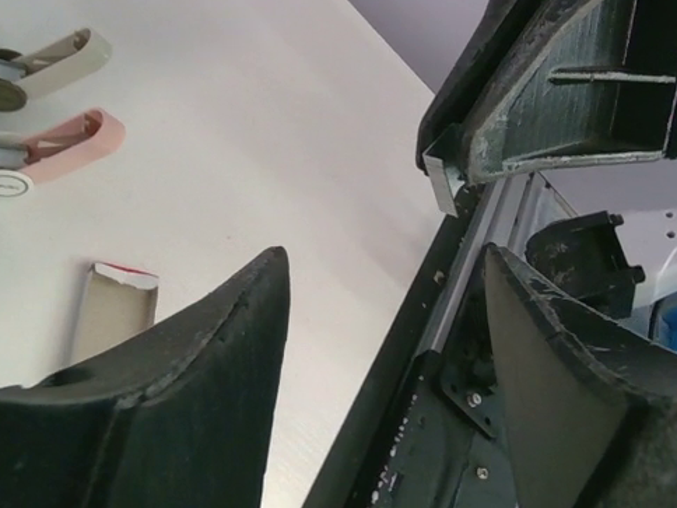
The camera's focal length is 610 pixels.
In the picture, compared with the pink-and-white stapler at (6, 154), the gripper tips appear lower.
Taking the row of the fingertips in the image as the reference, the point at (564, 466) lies below it.
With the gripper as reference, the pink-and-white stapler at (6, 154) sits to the left.
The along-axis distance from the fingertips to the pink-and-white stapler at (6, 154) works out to 0.136 m.
